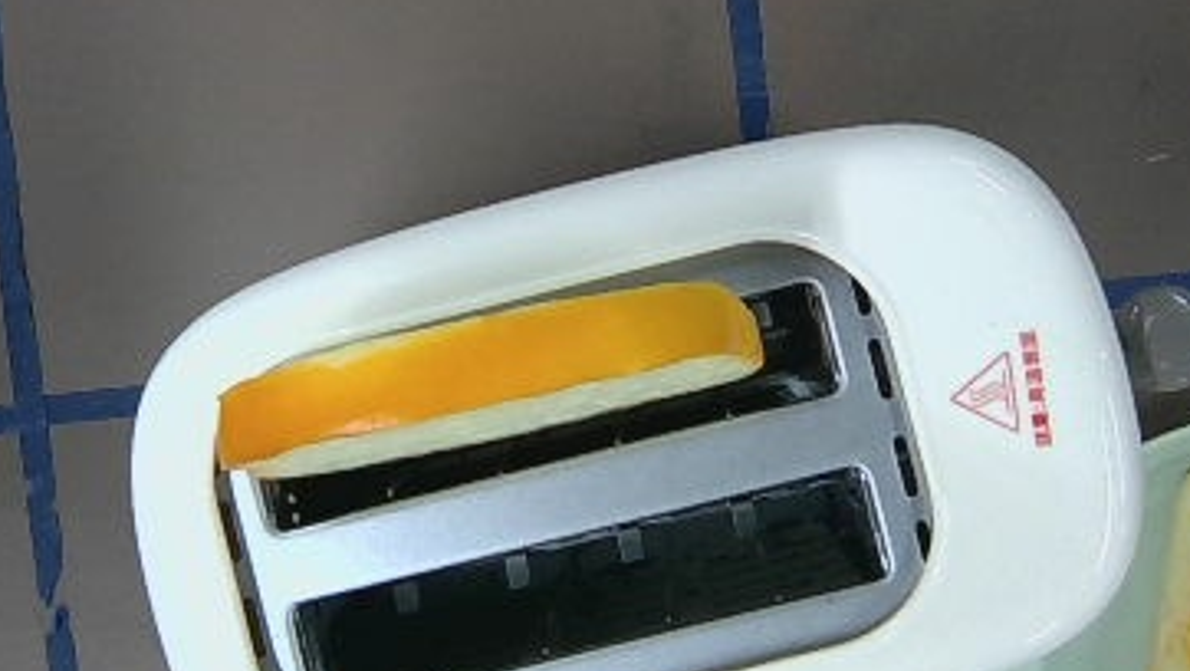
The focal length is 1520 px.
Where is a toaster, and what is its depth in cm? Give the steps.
Location: (866, 524)
Edge pixels: (148, 595), (1117, 352)
Size in the image = sqrt((1117 - 148)^2 + (595 - 352)^2) = 999 px
Real size: about 21.6 cm
Depth = focal length * real size / size in the image = 1520 * 21.6 / 999 = 32.9 cm
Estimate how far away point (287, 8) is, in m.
0.486
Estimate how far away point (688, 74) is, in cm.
48.7
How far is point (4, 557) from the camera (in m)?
0.497
